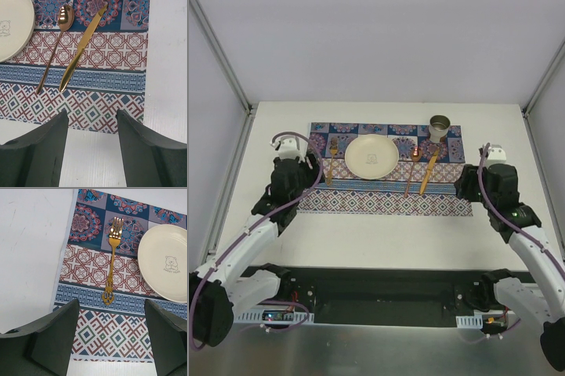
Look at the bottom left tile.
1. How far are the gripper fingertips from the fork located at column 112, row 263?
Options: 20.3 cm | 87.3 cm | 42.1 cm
20.3 cm
